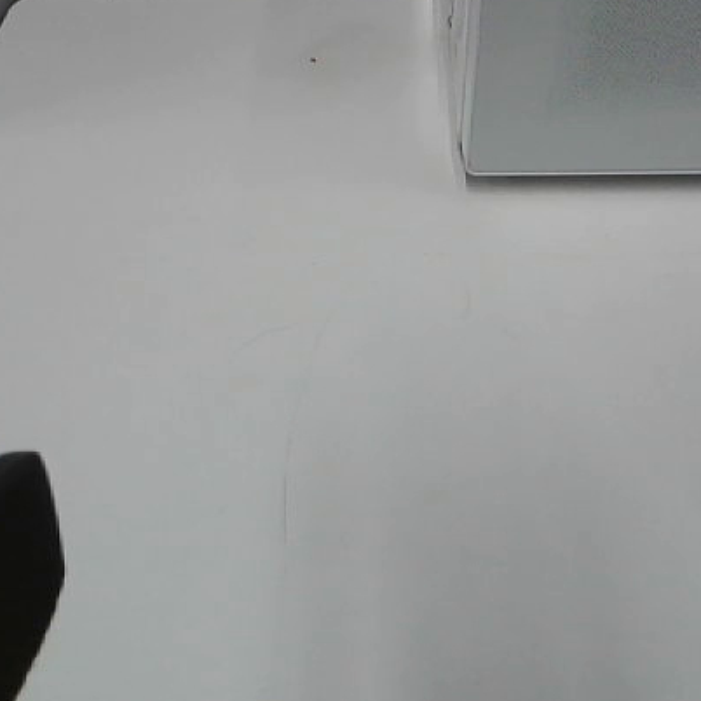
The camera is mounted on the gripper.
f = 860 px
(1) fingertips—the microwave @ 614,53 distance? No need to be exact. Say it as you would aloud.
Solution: sixteen inches
